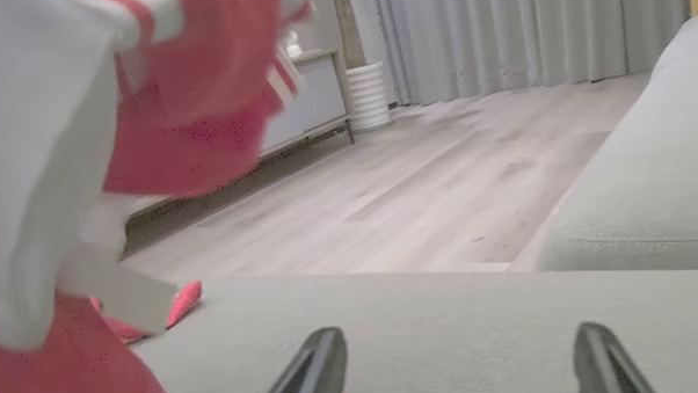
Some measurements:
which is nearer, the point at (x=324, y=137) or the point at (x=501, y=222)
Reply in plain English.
Closer: the point at (x=501, y=222)
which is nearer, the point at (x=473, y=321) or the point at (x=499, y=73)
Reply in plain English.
Closer: the point at (x=473, y=321)
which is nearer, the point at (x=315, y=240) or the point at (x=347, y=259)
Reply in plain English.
Closer: the point at (x=347, y=259)
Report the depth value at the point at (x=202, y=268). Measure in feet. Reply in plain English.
Somewhere near 6.2 ft.
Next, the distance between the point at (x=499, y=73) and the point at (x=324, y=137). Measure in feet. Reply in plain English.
Straight line: 4.1 ft.
